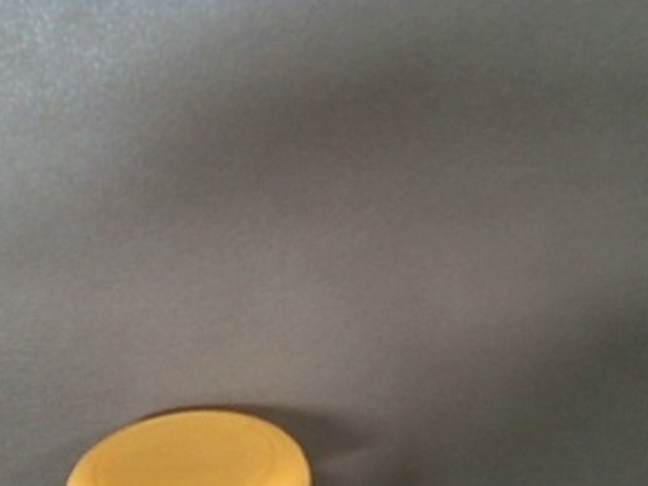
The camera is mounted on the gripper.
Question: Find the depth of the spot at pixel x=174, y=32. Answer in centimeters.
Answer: around 13.7 centimeters

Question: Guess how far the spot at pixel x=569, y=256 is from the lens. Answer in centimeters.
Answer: around 14.6 centimeters

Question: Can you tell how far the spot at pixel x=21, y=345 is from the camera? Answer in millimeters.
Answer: around 148 millimeters

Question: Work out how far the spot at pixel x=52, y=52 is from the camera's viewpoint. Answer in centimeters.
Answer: around 13.7 centimeters

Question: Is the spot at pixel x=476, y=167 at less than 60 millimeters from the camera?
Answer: no

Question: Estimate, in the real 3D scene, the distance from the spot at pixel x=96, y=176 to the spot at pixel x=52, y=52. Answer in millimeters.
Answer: around 21 millimeters

